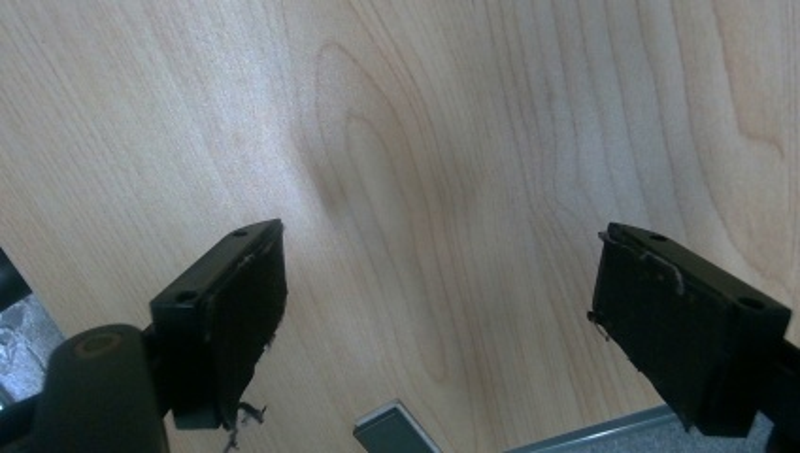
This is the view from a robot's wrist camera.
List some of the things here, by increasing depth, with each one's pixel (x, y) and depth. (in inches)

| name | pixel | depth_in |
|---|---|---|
| black rectangular object | [212, 325] | 3.1 |
| black rectangular object | [704, 338] | 3.2 |

